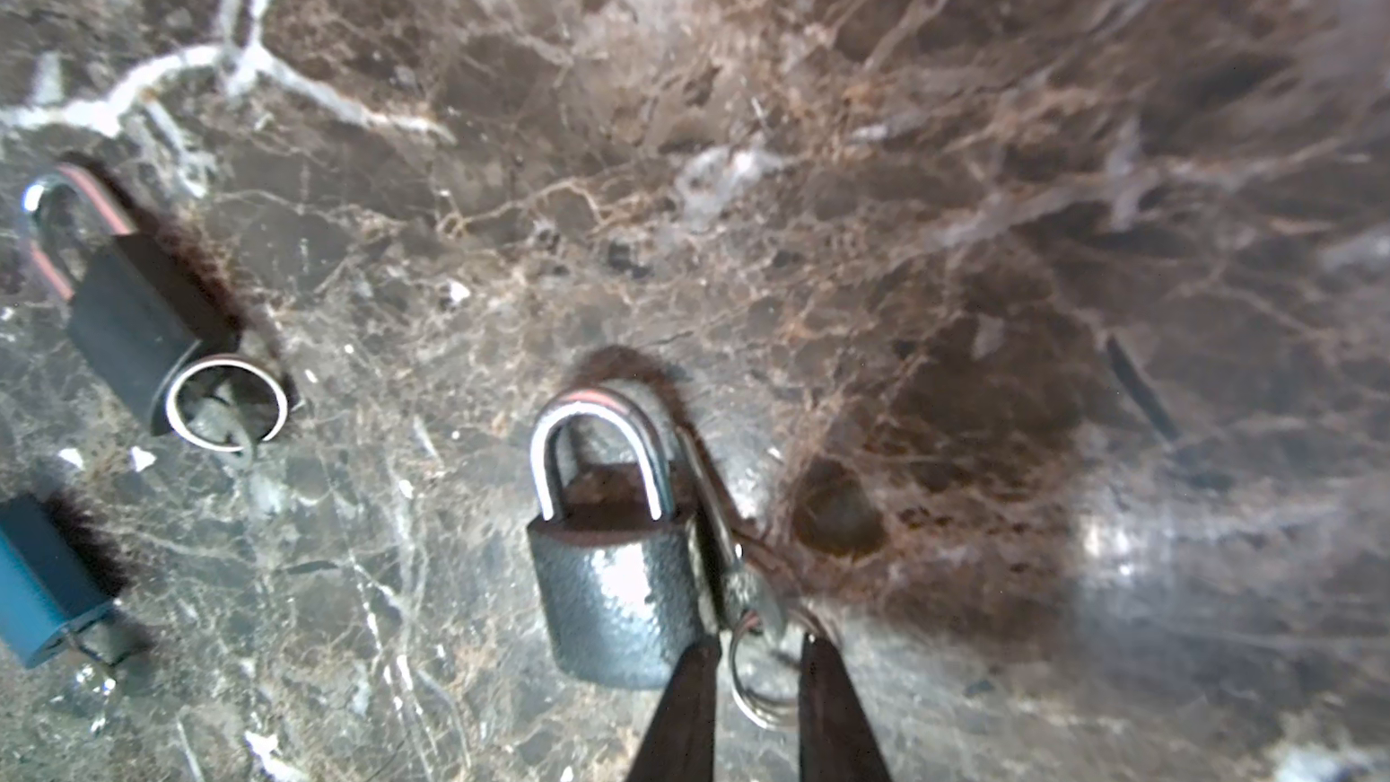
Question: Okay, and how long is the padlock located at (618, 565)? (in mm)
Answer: 50 millimeters

